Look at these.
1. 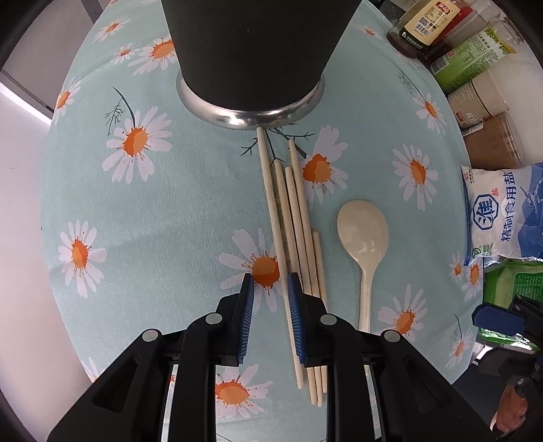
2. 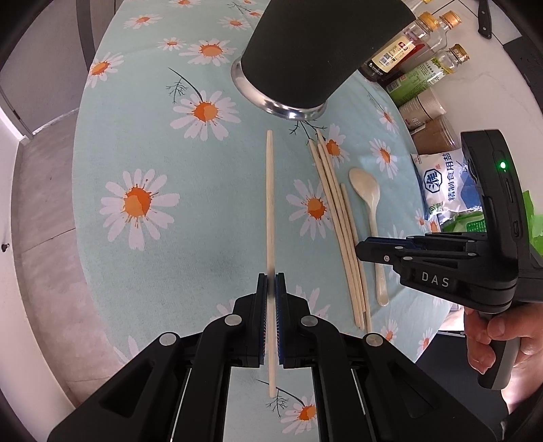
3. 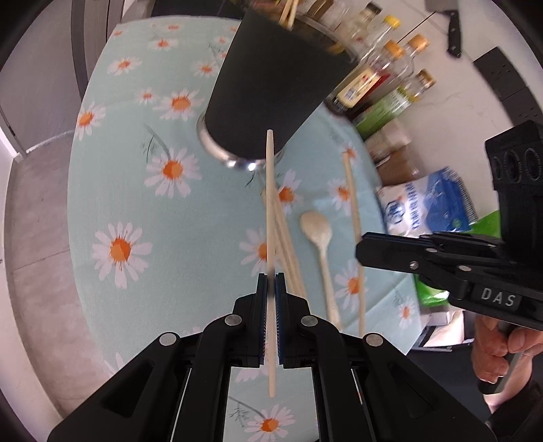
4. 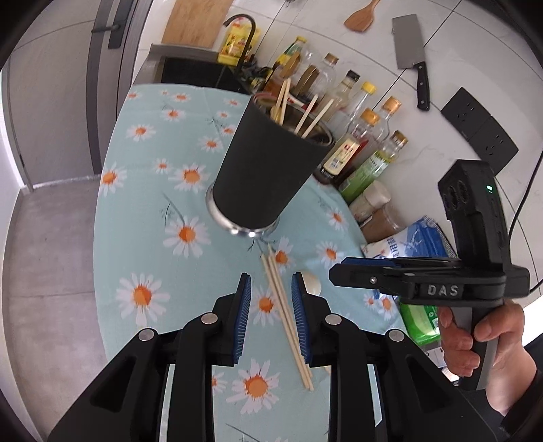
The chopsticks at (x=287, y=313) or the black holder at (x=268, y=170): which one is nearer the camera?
The black holder.
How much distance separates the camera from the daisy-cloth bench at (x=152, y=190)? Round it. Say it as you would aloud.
Twenty-six centimetres.
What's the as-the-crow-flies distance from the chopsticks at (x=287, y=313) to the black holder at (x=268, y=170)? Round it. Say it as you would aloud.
Seventeen centimetres.
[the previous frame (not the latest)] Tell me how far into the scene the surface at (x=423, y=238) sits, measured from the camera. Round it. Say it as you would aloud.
Twelve centimetres.
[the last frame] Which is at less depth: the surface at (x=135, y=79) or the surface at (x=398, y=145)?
The surface at (x=398, y=145).
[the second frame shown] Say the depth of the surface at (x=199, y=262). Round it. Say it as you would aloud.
Fourteen centimetres.
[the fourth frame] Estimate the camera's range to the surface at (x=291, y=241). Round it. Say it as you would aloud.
Thirty-three centimetres.
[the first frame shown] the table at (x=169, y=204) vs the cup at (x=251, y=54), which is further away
The table.
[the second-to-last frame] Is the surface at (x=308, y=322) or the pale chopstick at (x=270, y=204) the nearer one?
The surface at (x=308, y=322).
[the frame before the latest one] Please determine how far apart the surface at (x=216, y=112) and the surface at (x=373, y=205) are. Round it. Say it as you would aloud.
Twenty-eight centimetres.
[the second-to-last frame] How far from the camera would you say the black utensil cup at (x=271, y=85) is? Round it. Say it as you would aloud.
Thirteen centimetres.
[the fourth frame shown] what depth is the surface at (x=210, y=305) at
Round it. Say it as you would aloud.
Twenty-two centimetres.
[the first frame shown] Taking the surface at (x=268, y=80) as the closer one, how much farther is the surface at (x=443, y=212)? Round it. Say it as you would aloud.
Six centimetres.
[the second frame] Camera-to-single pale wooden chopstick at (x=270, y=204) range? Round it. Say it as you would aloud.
Fifteen centimetres.
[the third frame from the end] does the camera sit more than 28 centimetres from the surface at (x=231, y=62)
No.
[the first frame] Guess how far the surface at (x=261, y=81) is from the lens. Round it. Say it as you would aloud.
Ten centimetres.
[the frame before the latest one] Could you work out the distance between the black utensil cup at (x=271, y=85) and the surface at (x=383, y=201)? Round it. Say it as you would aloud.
Twenty-eight centimetres.
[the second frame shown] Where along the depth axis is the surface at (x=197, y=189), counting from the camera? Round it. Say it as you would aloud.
Fifteen centimetres.
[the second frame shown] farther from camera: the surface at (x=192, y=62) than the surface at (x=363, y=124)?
No.
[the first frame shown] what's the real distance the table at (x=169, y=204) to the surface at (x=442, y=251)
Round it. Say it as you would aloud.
Twenty-four centimetres.
